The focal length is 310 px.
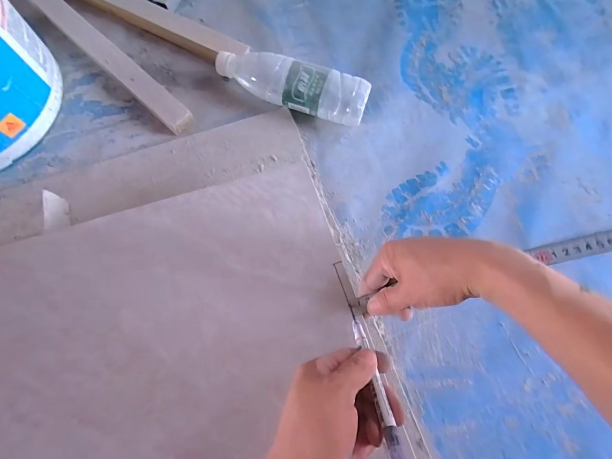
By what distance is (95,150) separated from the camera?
459 millimetres

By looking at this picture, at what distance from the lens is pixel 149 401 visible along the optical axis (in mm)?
306

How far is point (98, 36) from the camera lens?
0.50 meters

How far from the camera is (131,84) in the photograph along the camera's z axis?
0.46m

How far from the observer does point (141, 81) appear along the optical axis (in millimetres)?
467

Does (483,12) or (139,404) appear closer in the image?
(139,404)

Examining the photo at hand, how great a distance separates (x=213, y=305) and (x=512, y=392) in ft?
1.20

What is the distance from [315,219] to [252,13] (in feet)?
1.35

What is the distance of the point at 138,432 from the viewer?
0.30 m

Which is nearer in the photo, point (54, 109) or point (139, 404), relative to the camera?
point (139, 404)

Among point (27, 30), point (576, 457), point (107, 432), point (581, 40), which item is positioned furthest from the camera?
point (581, 40)

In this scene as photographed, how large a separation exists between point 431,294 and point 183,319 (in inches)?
9.72

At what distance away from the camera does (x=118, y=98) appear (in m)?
0.48

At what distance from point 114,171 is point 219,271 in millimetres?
243

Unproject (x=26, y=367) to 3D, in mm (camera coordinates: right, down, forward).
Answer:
(-281, 138, 315)

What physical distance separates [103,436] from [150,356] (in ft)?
0.26

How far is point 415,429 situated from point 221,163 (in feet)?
1.36

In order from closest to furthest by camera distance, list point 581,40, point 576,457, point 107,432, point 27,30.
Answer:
point 107,432 → point 576,457 → point 27,30 → point 581,40

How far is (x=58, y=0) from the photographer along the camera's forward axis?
0.52 meters

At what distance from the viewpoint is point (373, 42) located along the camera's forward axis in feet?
1.73

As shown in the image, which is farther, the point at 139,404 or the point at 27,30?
the point at 27,30

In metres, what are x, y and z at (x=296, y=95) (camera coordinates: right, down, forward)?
(-0.014, -0.188, 0.439)

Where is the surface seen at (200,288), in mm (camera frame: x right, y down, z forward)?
(-114, 63, 338)
